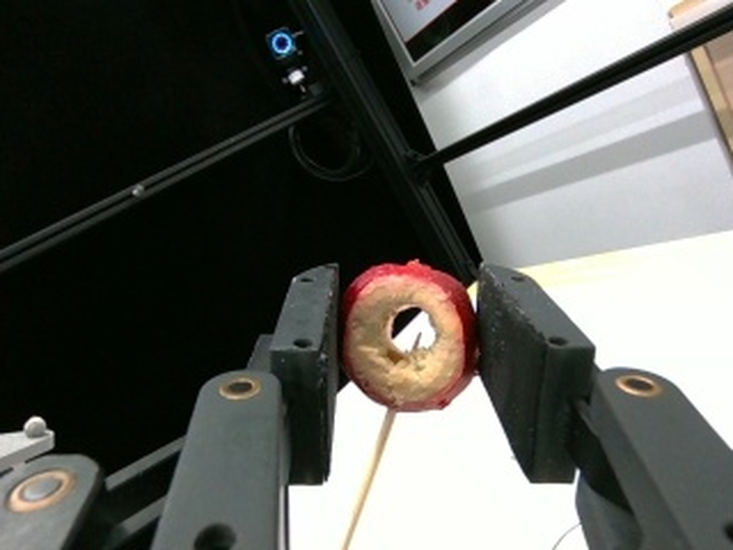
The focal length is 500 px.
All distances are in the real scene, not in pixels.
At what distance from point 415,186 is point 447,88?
36.2cm

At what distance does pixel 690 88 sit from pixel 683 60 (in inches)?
2.78

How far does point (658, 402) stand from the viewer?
0.065 meters

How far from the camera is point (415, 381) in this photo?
3.86 inches

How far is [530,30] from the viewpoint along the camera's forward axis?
4.511 ft

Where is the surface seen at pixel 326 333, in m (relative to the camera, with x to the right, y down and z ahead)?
(-0.007, 0.010, 0.083)

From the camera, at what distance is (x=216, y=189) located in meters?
1.332

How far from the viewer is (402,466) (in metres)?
0.364

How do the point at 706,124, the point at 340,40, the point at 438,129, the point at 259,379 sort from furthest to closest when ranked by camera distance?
the point at 438,129
the point at 340,40
the point at 706,124
the point at 259,379

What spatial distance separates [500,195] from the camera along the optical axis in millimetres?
1747

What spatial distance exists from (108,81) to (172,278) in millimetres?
496

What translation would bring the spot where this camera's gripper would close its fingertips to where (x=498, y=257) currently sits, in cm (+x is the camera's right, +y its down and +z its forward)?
(48.5, -7.1, 175.9)

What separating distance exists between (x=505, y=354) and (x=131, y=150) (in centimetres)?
131.3

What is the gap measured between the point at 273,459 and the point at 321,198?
1497 millimetres

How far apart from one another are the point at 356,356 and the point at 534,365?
0.125 ft

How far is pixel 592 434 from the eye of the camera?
6.8 centimetres

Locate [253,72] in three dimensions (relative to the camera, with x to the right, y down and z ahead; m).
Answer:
(-0.322, -0.576, 1.408)

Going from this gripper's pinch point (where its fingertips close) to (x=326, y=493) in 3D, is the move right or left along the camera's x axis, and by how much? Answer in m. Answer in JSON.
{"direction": "left", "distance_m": 0.040}

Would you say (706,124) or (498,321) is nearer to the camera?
(498,321)

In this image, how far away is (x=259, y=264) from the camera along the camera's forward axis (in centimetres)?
139.7

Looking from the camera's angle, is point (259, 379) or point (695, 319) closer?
point (259, 379)

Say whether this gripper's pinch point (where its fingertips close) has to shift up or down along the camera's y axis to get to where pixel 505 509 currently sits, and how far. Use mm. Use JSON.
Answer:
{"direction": "down", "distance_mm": 124}

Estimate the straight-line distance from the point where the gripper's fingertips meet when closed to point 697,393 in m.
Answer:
0.246

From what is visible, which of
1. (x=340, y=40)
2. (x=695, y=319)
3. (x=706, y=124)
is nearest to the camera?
(x=695, y=319)

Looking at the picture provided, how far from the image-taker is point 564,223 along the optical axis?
163.0 cm

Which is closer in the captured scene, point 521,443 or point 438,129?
point 521,443

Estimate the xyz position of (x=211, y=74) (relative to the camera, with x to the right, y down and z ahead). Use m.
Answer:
(-0.417, -0.541, 1.336)
